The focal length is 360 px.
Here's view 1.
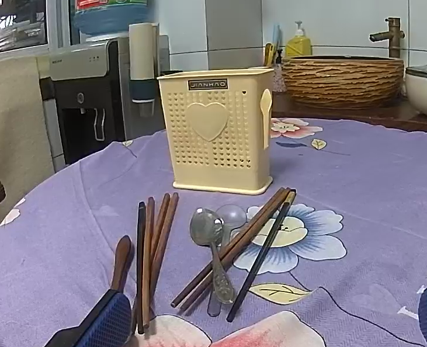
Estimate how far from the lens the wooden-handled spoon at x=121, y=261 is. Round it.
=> 33 cm
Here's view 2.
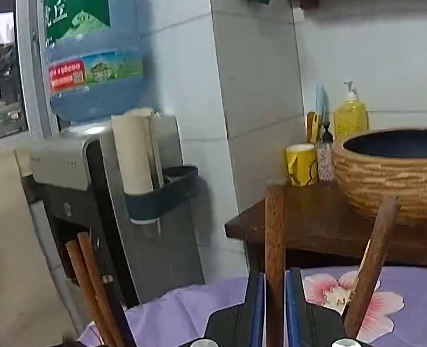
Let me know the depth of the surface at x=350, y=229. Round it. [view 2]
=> 67 cm
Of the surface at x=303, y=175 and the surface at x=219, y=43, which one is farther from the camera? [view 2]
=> The surface at x=303, y=175
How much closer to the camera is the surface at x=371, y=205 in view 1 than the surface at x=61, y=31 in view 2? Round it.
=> 36 cm
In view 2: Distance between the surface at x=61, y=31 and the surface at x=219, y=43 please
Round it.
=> 38 cm
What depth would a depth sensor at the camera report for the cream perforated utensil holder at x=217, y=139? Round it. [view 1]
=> 45 cm
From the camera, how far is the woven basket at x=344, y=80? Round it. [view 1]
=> 89 cm
